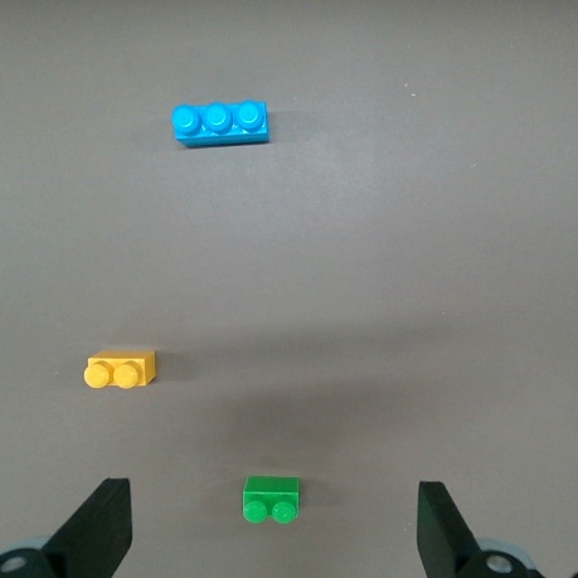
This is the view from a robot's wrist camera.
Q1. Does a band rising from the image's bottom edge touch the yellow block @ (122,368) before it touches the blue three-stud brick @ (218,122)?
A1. yes

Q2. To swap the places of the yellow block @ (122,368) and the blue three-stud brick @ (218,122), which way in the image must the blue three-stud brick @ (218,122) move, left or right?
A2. left

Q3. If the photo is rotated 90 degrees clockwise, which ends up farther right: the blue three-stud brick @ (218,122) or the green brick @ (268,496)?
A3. the blue three-stud brick

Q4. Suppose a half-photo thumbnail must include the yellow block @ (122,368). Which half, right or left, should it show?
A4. left

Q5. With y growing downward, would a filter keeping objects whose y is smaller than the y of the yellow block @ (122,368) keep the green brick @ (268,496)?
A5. no

